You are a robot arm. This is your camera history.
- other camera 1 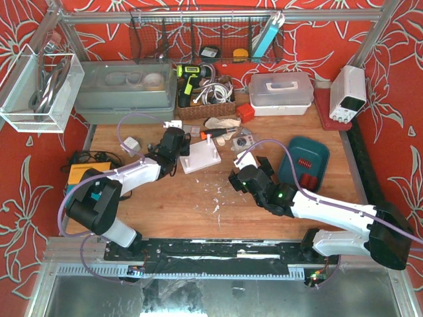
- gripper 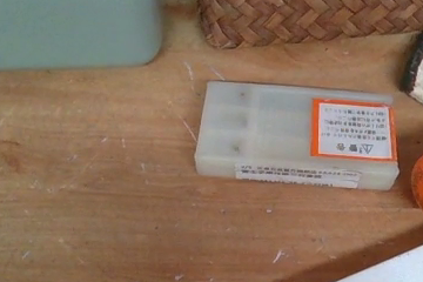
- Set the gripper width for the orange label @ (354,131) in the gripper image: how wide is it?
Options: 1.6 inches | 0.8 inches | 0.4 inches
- 1.6 inches
